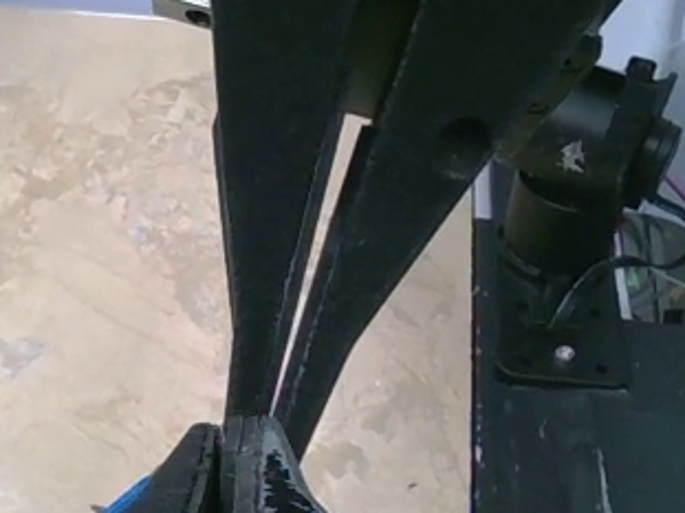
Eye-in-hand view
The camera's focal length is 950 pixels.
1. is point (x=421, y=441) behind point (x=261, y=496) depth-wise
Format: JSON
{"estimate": true}
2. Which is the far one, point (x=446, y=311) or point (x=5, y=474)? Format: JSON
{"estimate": "point (x=446, y=311)"}
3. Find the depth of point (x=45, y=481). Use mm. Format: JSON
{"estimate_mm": 455}
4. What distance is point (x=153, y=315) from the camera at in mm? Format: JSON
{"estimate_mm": 535}
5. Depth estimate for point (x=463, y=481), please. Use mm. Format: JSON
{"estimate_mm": 470}
